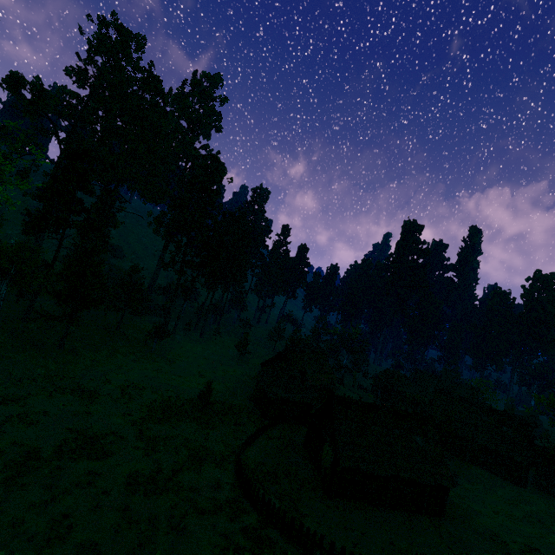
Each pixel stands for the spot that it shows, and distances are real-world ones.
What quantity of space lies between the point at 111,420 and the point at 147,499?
10.4 m

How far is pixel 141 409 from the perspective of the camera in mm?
28672

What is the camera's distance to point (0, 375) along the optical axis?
26922 millimetres

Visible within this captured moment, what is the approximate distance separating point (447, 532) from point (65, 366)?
4256 cm

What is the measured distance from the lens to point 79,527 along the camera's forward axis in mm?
14719

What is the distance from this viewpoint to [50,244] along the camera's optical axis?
233 feet

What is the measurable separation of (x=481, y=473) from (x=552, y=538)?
12.4 meters

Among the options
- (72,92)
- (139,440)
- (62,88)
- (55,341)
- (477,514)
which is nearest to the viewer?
(139,440)

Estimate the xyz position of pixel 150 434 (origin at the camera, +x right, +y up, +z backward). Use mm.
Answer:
(-11374, -14091, -24844)

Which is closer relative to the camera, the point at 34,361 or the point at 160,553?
the point at 160,553

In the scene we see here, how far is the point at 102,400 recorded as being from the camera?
1111 inches

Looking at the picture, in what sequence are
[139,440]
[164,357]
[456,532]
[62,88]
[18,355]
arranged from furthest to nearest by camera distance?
[62,88]
[164,357]
[18,355]
[456,532]
[139,440]

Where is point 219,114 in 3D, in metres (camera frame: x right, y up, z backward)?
(-14.35, 40.47, -69.06)

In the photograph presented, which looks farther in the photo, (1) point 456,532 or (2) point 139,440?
(1) point 456,532

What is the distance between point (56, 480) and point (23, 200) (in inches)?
3631

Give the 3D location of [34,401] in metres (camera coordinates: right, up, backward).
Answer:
(-21.87, -11.11, -24.95)

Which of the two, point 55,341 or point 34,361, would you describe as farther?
point 55,341

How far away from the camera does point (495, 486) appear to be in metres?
34.7

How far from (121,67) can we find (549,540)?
87.1 meters

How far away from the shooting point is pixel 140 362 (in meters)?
40.8

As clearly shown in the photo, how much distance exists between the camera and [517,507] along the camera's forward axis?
30219 millimetres

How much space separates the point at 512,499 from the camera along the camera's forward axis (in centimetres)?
3200

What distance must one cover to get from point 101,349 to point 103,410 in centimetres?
1494
